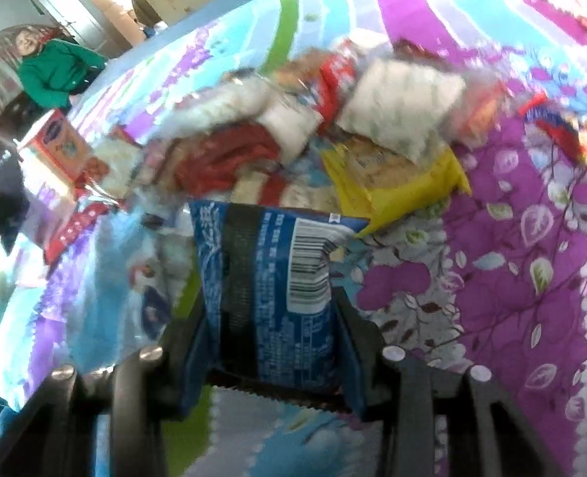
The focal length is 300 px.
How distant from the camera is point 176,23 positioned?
36.94 inches

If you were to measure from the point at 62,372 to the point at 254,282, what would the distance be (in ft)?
0.22

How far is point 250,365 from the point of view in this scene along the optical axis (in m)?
0.10

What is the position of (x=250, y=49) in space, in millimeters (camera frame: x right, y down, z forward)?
(-69, -324, 444)

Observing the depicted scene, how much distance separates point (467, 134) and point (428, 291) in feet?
0.36

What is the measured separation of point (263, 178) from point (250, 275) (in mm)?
131

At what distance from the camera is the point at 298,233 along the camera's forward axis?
0.311 feet

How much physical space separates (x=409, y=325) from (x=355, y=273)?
0.152 ft

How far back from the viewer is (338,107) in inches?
8.64

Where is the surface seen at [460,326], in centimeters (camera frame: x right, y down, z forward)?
(8.6, 4.5, 13.4)

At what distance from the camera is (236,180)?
0.711 feet

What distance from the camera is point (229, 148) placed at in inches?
8.89

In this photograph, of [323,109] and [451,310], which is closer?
[451,310]

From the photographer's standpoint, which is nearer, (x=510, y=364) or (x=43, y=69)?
(x=510, y=364)

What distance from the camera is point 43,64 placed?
1119 millimetres

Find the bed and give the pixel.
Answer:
[545, 254]

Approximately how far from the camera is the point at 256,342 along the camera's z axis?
0.10 metres

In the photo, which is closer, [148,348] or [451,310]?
[148,348]

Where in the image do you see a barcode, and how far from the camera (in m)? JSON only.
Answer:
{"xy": [308, 269], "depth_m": 0.095}
